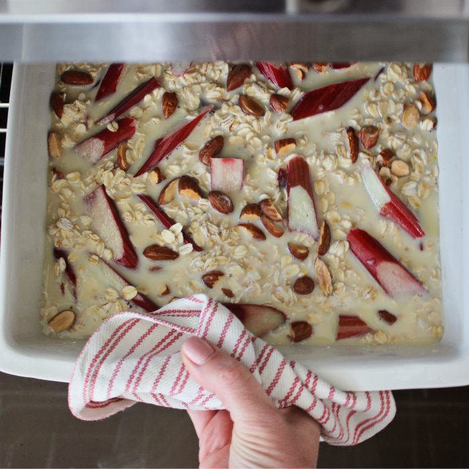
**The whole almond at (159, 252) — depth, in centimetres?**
53.7 centimetres

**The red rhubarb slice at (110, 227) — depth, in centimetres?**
54.3 centimetres

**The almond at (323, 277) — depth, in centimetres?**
53.8 centimetres

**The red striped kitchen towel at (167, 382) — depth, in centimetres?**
49.6 centimetres

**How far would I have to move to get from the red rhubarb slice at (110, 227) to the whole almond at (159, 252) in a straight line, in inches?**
1.4 inches

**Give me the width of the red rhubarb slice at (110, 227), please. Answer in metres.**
0.018 metres

